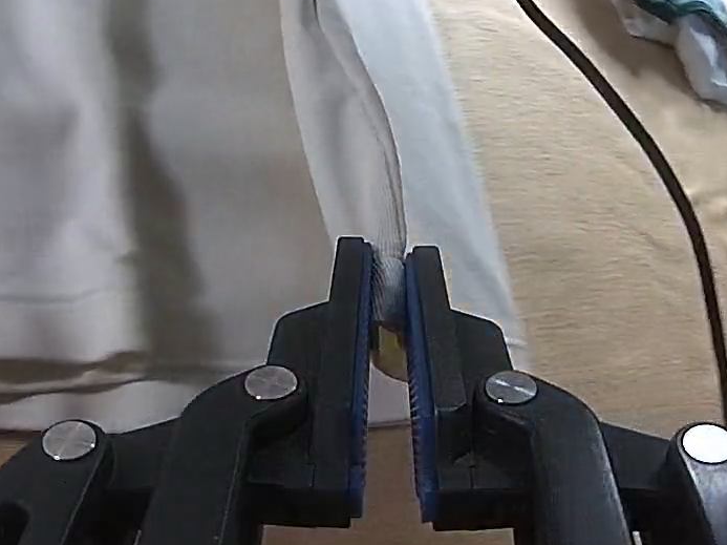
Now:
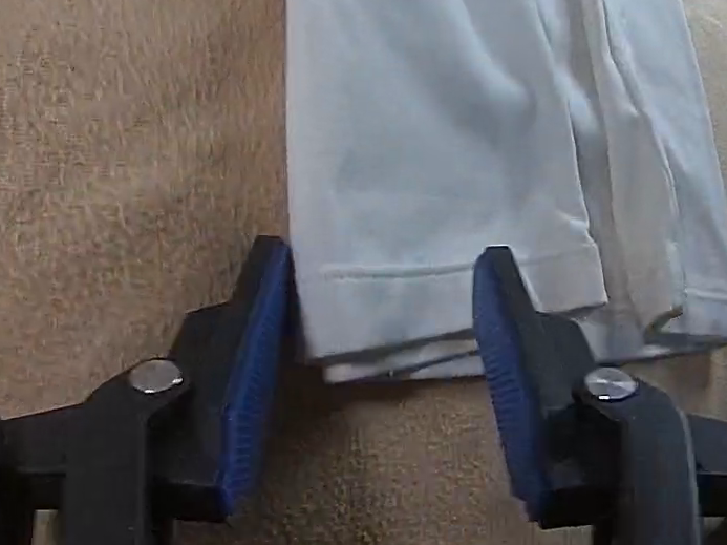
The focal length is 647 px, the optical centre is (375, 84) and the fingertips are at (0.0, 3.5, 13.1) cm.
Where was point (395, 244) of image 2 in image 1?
out of view
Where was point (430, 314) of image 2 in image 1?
out of view
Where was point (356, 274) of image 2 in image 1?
out of view
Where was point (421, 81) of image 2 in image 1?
out of view
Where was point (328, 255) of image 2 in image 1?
out of view
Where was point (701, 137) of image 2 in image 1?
[444, 141]
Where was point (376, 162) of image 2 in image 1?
out of view
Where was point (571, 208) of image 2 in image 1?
[102, 234]
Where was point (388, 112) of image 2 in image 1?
out of view
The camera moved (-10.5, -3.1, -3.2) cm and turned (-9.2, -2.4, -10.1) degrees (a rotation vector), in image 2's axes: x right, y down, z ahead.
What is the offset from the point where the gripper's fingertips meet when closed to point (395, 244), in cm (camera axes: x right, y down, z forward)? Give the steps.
Match in image 1: out of view, so can't triangulate
Depth ≈ 13.0 cm
Right of the camera = (x − centre x) × depth / focal length = (395 − 375) × 13.0 / 647 = 0.4 cm
Down from the camera = (y − centre y) × depth / focal length = (244 − 84) × 13.0 / 647 = 3.2 cm
Offset = (right, down, depth) − fingertips = (0.4, 3.2, 13.0) − (0.0, 3.5, 13.1) = (0.4, -0.3, -0.1) cm
Would the fingertips close on that exact spot? yes
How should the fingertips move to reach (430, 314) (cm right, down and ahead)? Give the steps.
Match in image 1: out of view, so can't triangulate
Depth ≈ 12.8 cm
Right of the camera ≈ 1.1 cm
Down from the camera ≈ 4.8 cm
Offset = (right, down, depth) − fingertips = (1.1, 4.8, 12.8) − (0.0, 3.5, 13.1) = (1.1, 1.3, -0.3) cm
Would the fingertips close on that exact spot? maybe
